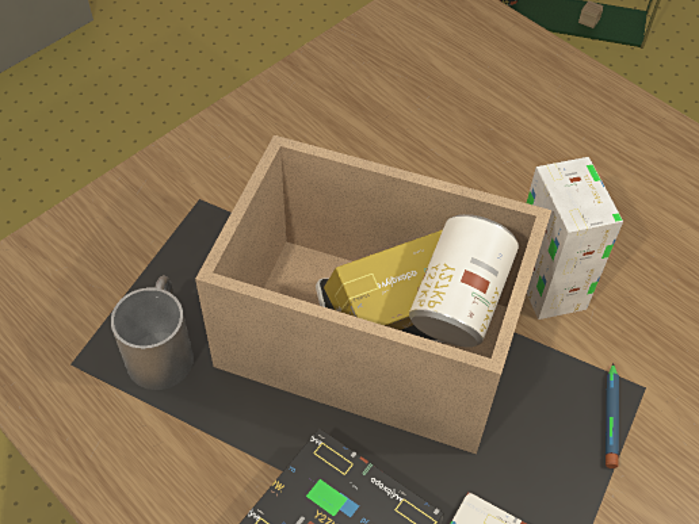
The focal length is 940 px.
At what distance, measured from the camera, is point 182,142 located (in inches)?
48.43

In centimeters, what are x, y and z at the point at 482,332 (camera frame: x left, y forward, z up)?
(-12.4, 87.8, -6.6)

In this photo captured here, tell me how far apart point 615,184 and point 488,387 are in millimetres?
445

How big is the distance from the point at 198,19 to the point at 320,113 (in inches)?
65.15

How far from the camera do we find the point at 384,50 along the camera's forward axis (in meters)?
1.338

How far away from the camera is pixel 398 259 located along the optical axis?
941 millimetres

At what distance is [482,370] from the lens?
0.846 metres

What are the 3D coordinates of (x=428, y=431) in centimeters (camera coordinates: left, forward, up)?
(-8.2, 97.5, -17.6)

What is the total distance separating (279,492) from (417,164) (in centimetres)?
49.4

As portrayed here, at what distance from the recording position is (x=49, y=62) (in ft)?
8.757

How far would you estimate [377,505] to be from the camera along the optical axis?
0.893 metres

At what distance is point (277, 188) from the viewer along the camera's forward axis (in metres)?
1.031

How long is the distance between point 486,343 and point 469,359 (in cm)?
21.0

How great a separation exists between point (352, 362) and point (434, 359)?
0.093 m

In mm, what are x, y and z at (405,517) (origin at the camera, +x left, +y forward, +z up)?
(-53, 886, -243)

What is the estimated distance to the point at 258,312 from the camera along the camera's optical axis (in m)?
0.904

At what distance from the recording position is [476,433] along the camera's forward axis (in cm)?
94.3
